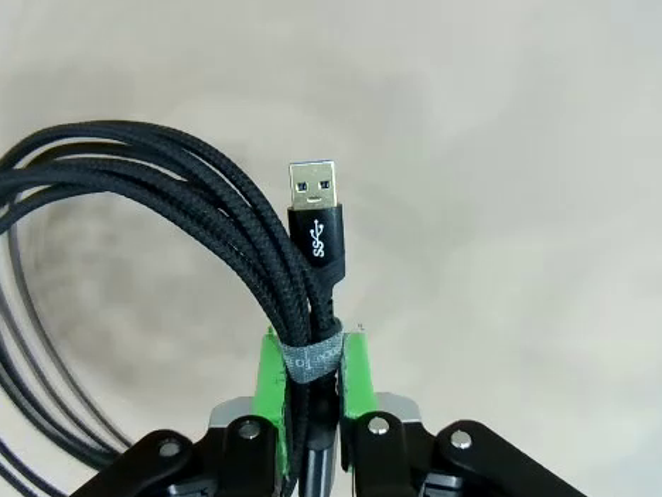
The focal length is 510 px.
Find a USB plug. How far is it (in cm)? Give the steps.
Location: (317, 210)
Edges: (310, 161), (321, 282)
Span in the image = √((321 - 310)² + (282 - 161)²) = 121 px
Physical span ≈ 3.1 cm
Distance = focal length · physical span / span in the image = 510 · 3.1 / 121 = 13.1 cm
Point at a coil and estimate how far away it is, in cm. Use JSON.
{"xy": [146, 190], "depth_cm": 12.3}
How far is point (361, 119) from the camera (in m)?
0.185
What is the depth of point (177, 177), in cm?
12.9
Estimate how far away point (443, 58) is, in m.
0.179
